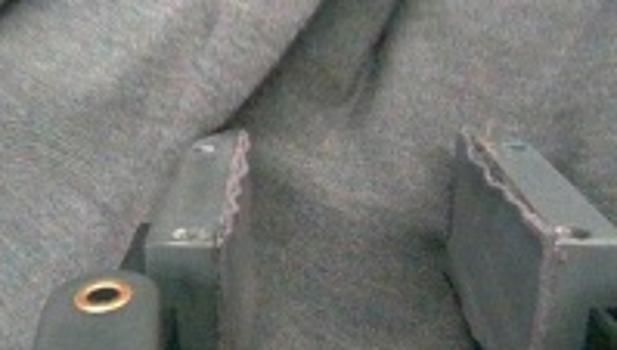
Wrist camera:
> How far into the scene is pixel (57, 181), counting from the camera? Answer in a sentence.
Along the camera's viewing axis, pixel (57, 181) is 13.0 cm out.
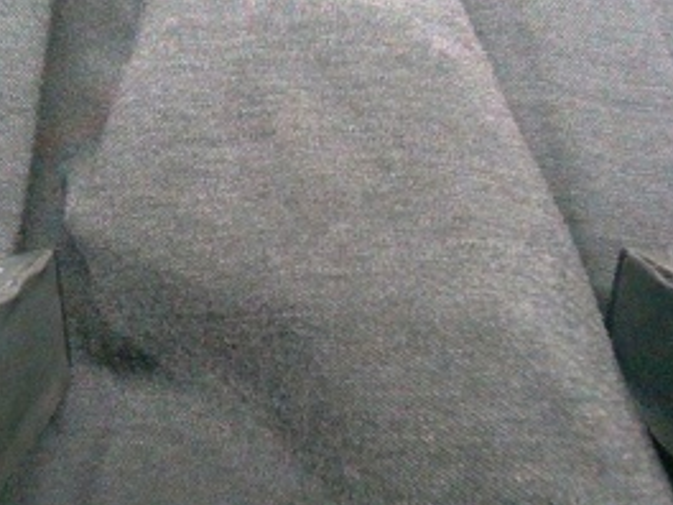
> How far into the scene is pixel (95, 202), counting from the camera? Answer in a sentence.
Along the camera's viewing axis, pixel (95, 202) is 9.6 cm out.
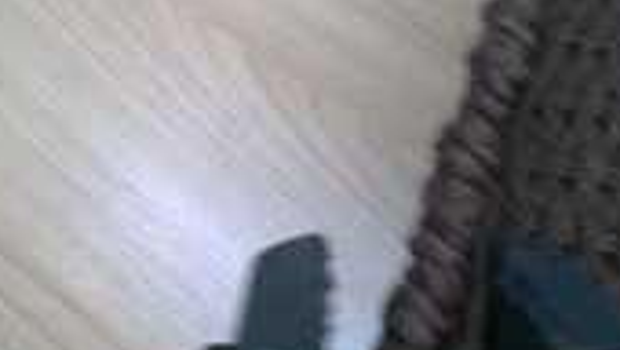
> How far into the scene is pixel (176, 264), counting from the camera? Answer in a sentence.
Along the camera's viewing axis, pixel (176, 264) is 23.3 cm out.
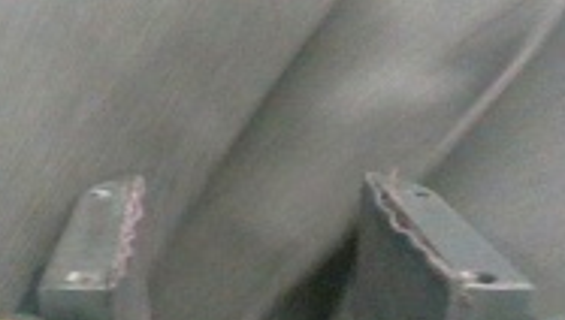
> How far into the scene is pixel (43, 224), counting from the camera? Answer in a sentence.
Along the camera's viewing axis, pixel (43, 224) is 13.1 cm out.
